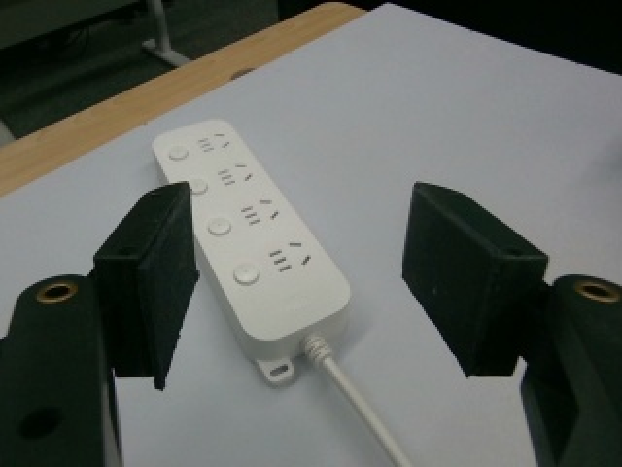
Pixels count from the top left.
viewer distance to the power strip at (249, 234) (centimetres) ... 26.8
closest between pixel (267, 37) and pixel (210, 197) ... pixel (210, 197)
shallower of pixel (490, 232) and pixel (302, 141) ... pixel (490, 232)
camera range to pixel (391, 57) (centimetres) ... 49.4
